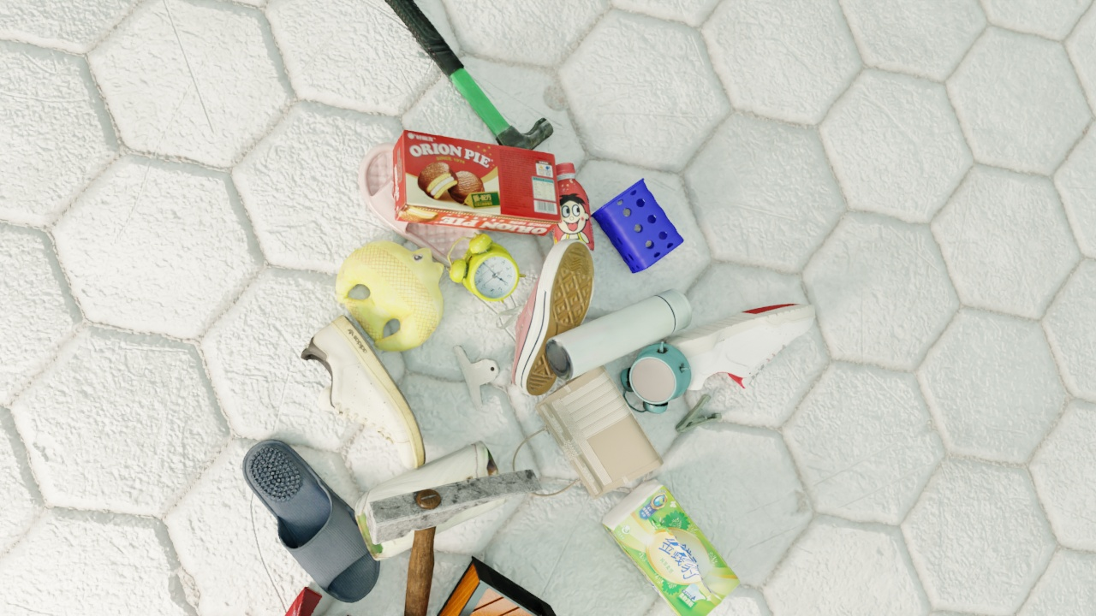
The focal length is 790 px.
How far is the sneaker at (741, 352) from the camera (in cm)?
120.8
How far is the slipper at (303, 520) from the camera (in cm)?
108.3
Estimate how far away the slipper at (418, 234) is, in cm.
115.3
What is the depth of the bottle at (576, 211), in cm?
118.7
